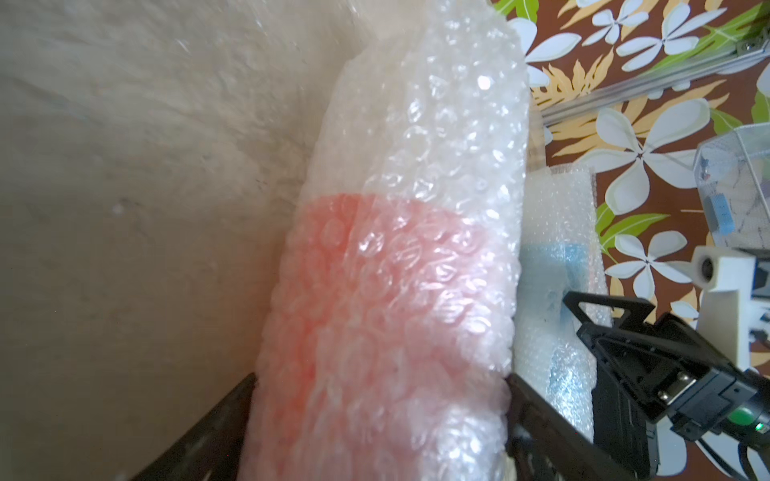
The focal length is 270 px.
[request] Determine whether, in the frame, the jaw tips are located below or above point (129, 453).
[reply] The jaw tips appear above point (129, 453) in the frame.
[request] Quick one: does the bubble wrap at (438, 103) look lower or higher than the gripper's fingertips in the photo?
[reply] In the photo, the bubble wrap at (438, 103) appears higher than the gripper's fingertips.
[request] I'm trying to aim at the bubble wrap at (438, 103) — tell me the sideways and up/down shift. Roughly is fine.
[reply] 1 inch to the right, 3 inches up.
